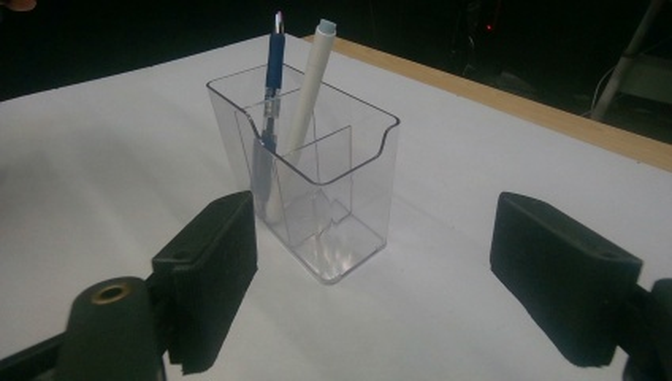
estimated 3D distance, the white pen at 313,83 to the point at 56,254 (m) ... 0.227
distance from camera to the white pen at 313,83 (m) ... 0.226
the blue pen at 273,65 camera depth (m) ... 0.253
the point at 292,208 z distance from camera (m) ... 0.208
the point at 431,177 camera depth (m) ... 0.316
